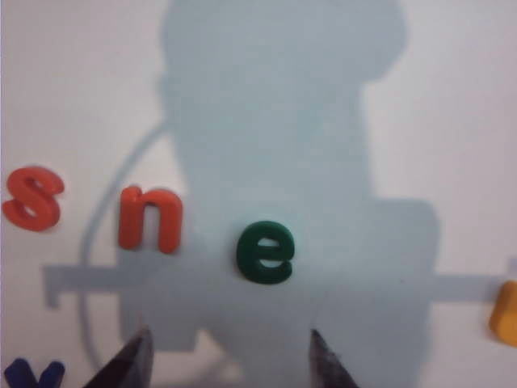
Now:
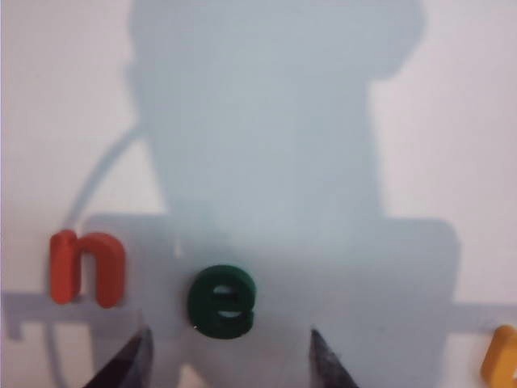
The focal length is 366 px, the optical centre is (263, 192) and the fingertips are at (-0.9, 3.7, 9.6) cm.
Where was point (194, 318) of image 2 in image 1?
[241, 265]
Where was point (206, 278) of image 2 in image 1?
[252, 231]
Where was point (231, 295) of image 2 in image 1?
[273, 247]
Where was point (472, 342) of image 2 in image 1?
[480, 298]
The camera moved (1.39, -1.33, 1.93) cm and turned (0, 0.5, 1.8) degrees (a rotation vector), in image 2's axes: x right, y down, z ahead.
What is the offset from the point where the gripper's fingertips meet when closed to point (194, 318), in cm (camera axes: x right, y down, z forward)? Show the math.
Match in image 1: (241, 265)
Lens distortion: small
Without the rotation = (241, 265) rotated by (0, -0.5, -1.8) degrees = (240, 266)
Parallax in y = 266 - 318 = -52 px
Pixels from centre = 266 - 192 = 74 px
Depth = (focal length * move down - pixels from centre * move ahead) / parallax = (366 * (-1.33) - 74 * 1.93) / (-52) = (-486.78 - 142.82) / (-52) = -629.6 / (-52) = 12.1 cm
Right of the camera = (x - centre x) * depth / focal length = (194 - 263) * 12.1 / 366 = -2.3 cm
Down from the camera = (y - centre y) * depth / focal length = (318 - 192) * 12.1 / 366 = 4.2 cm
From the fingertips = (right, down, depth) - fingertips = (-2.3, 4.2, 12.1) - (-0.9, 3.7, 9.6) = (-1.4, 0.5, 2.5) cm
Between the fingers? no
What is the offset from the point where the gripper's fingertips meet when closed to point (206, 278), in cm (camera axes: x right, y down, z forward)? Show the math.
Match in image 1: (252, 231)
Lens distortion: small
Without the rotation = (252, 231) rotated by (0, -0.5, -1.8) degrees = (250, 231)
Parallax in y = 231 - 278 = -47 px
Pixels from centre = 231 - 192 = 39 px
Depth = (focal length * move down - pixels from centre * move ahead) / parallax = (366 * (-1.33) - 39 * 1.93) / (-47) = (-486.78 - 75.27) / (-47) = -562.05 / (-47) = 12.0 cm
Right of the camera = (x - centre x) * depth / focal length = (206 - 263) * 12.0 / 366 = -1.9 cm
Down from the camera = (y - centre y) * depth / focal length = (278 - 192) * 12.0 / 366 = 2.8 cm
From the fingertips = (right, down, depth) - fingertips = (-1.9, 2.8, 12.0) - (-0.9, 3.7, 9.6) = (-1.0, -0.9, 2.4) cm
Between the fingers? no
